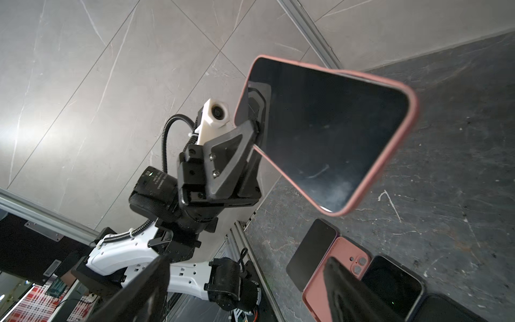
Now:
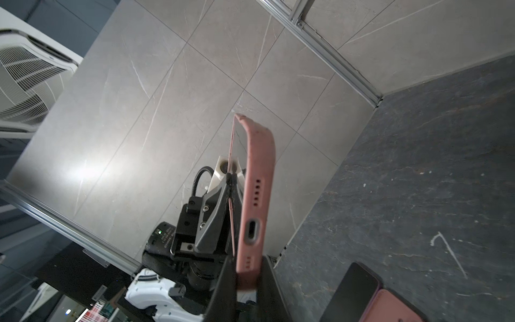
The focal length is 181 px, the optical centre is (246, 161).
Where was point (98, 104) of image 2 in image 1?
[31, 44]
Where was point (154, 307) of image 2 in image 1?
[123, 271]
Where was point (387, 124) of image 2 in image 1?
hidden
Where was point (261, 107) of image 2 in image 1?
[237, 73]
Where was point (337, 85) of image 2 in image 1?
[311, 60]
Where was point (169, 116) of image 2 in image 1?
[132, 72]
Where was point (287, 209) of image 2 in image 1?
[257, 178]
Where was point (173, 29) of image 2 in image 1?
out of view
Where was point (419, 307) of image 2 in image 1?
[366, 246]
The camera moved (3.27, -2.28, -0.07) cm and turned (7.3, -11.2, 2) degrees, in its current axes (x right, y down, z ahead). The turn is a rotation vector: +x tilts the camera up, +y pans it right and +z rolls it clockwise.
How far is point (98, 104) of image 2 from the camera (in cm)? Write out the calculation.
Same point in image 1: (31, 44)
Lens distortion: small, but non-square pixels can throw off triangulation
Estimated depth ≈ 62.3 cm
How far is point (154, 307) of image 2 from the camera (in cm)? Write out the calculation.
Same point in image 1: (123, 271)
Lens distortion: small, but non-square pixels can throw off triangulation
Estimated depth ≈ 40.7 cm
